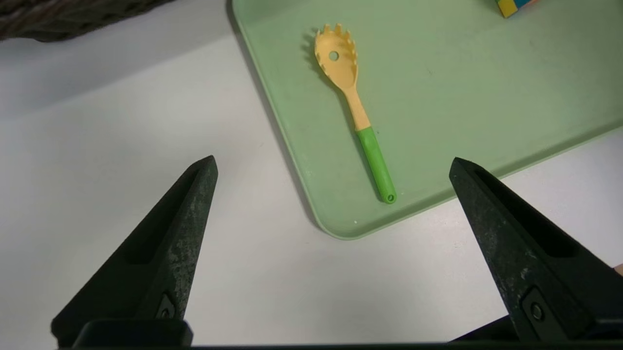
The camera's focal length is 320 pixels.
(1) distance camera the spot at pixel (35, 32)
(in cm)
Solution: 24.4 centimetres
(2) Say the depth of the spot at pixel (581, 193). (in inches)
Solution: 12.8 inches
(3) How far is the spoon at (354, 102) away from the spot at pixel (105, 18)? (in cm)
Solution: 23.0 centimetres
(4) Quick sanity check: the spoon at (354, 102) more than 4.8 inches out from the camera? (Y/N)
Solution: Y
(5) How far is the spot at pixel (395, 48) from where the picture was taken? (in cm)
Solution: 30.6 centimetres
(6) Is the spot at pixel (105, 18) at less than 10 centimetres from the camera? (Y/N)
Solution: N
